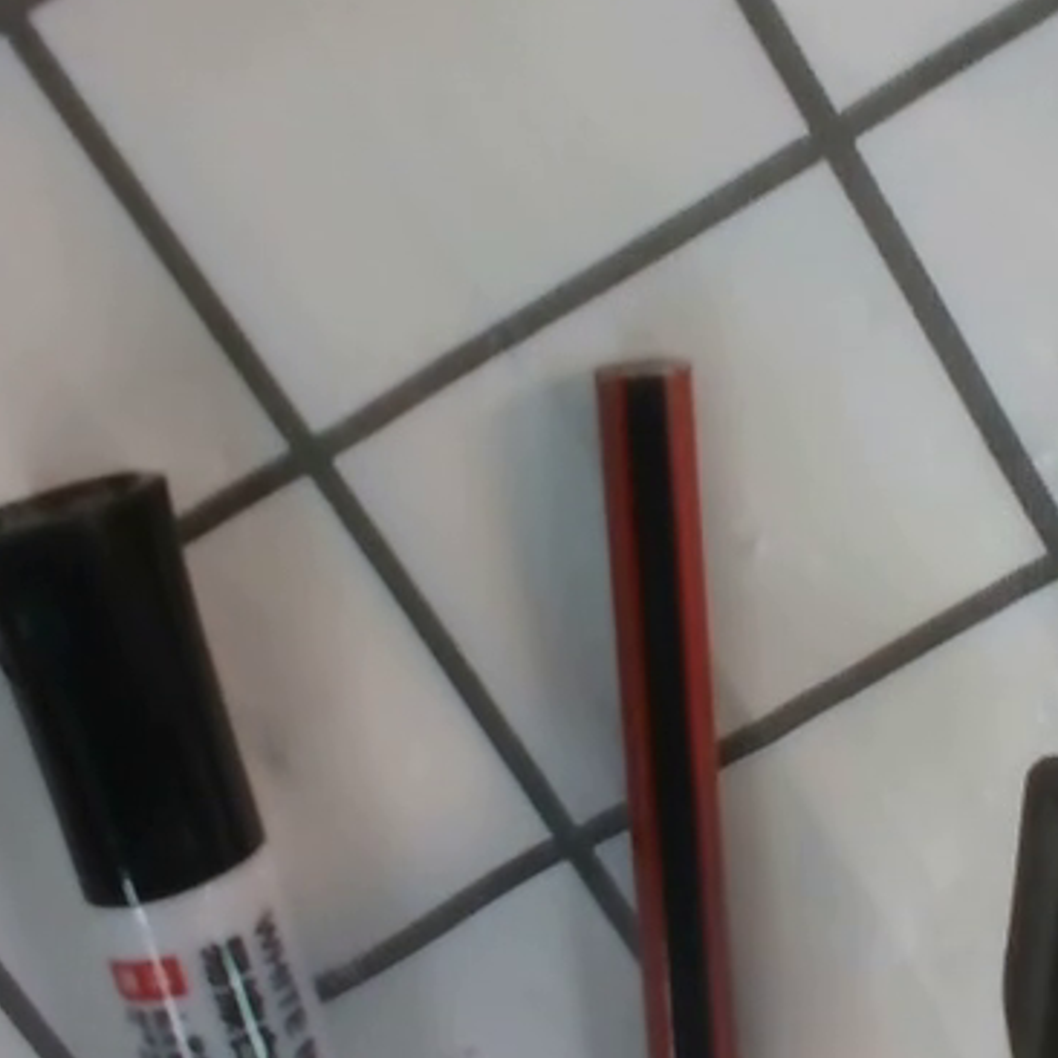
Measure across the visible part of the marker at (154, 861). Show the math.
True size: about 1.4 cm
Edge pixels: (82, 883), (262, 830)
Apparent size = sqrt((262 - 82)^2 + (883 - 830)^2) = 188 px
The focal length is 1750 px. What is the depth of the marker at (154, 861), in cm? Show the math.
Depth = focal length * true size / apparent size = 1750 * 1.4 / 188 = 13.0 cm
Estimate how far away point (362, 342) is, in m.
0.136
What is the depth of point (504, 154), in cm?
13.3
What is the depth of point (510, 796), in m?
0.145
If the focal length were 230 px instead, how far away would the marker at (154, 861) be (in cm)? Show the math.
Depth = focal length * true size / apparent size = 230 * 1.4 / 188 = 1.7 cm
